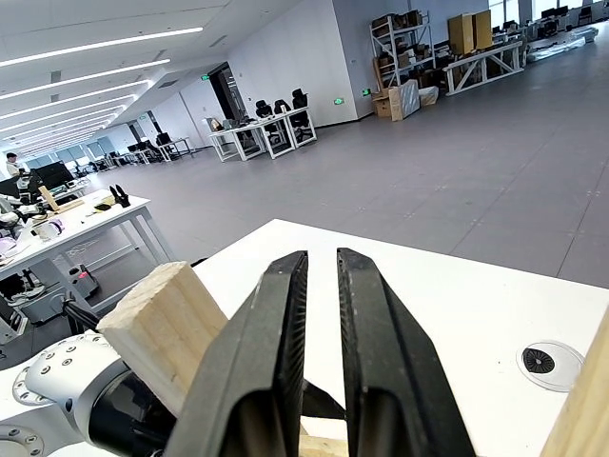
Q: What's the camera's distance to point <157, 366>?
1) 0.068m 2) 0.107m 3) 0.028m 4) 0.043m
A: 2) 0.107m
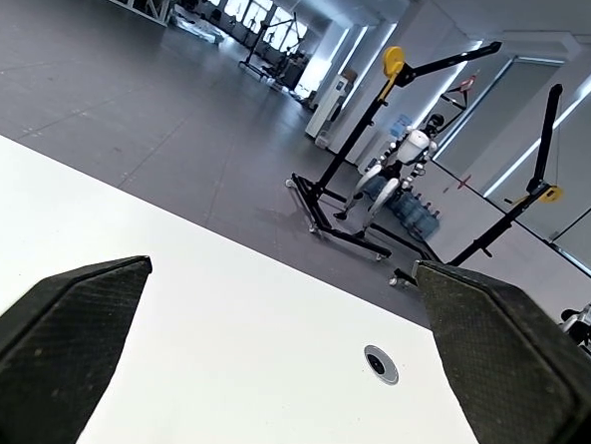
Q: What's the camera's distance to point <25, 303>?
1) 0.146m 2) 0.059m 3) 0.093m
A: 2) 0.059m
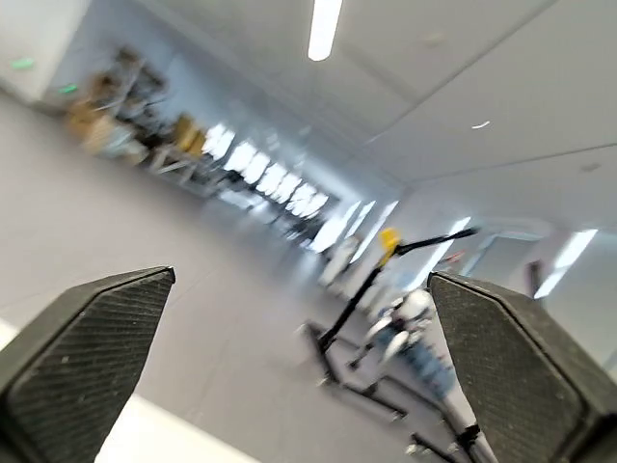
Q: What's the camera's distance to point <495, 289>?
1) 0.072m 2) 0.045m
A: 1) 0.072m
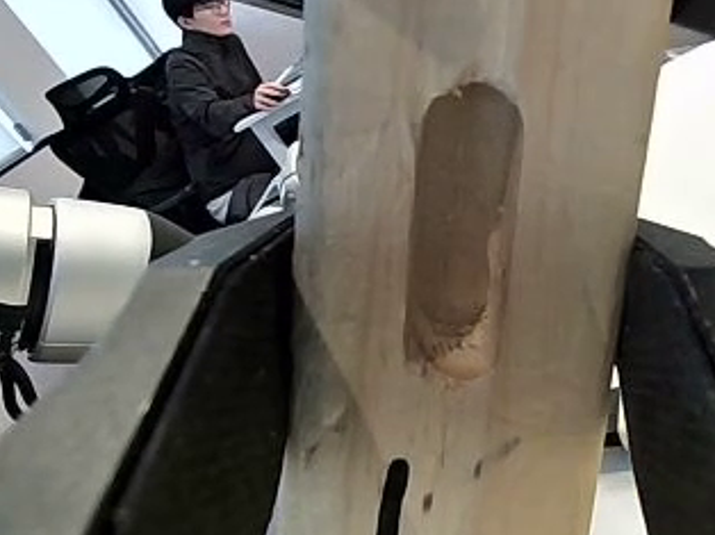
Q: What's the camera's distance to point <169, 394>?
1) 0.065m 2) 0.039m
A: 1) 0.065m
